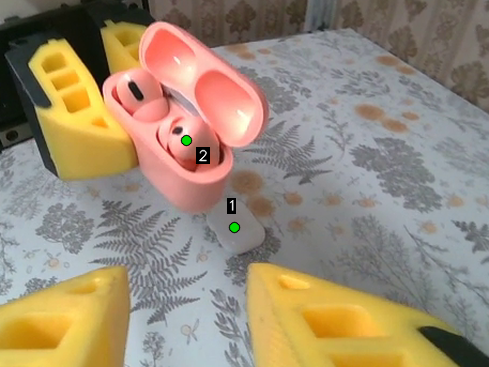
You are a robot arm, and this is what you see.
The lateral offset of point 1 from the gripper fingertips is 0.050 m to the right.
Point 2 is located 0.049 m from the end effector's fingertips.
